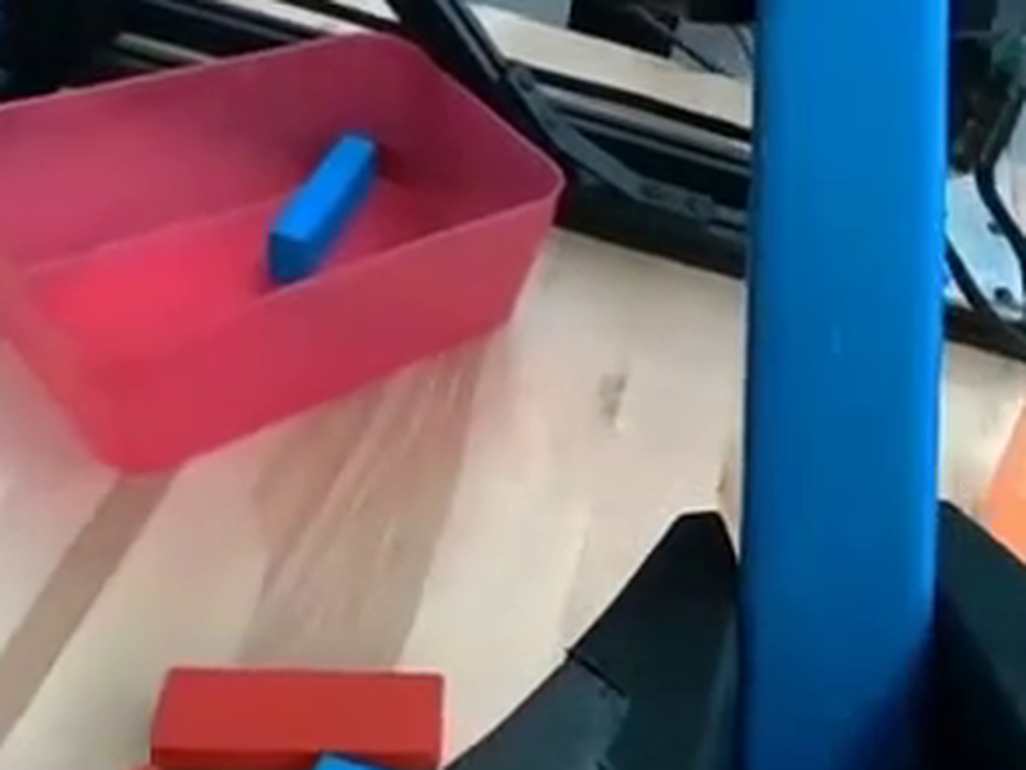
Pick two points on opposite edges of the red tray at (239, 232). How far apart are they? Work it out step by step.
True size ≈ 13.8 cm
Opposite edges: (197, 64), (336, 397)
Apparent size = sqrt((336 - 197)^2 + (397 - 64)^2) = 361 px
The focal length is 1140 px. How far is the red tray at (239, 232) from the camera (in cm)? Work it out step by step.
Depth = focal length * true size / apparent size = 1140 * 13.8 / 361 = 43.6 cm
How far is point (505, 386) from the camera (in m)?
0.436
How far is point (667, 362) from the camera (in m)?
0.468
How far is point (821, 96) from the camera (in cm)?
8.5
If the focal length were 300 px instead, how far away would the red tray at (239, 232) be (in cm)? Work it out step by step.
Depth = focal length * true size / apparent size = 300 * 13.8 / 361 = 11.5 cm
